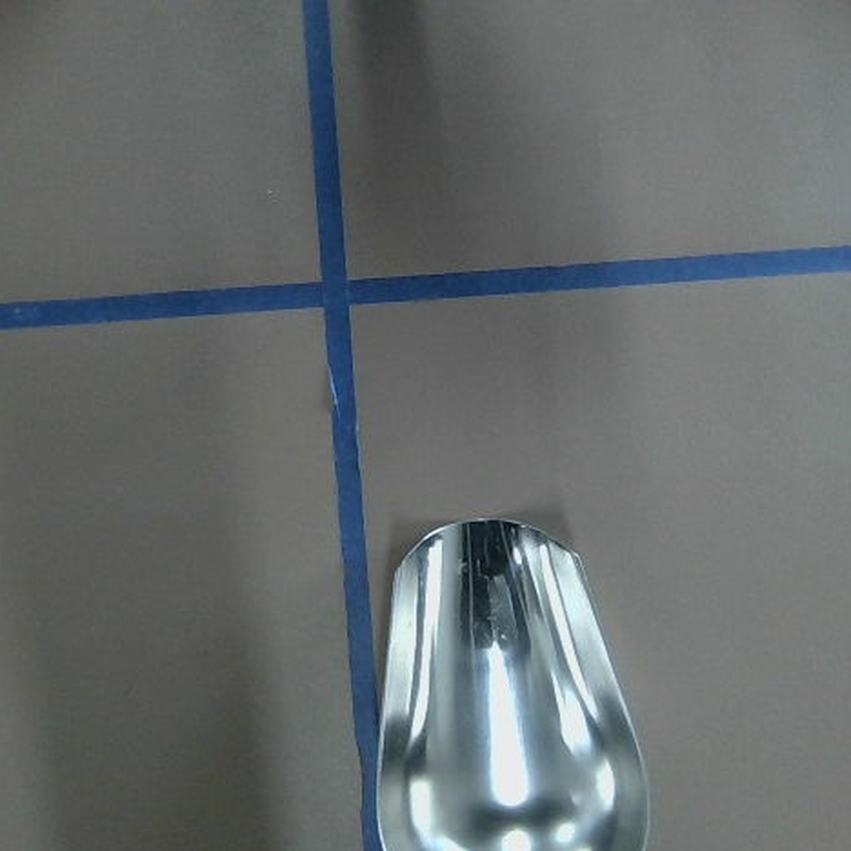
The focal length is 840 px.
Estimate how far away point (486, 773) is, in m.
0.321
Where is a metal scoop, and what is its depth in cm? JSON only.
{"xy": [510, 759], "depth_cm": 32.1}
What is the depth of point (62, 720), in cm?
33.1
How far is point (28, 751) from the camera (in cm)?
33.1
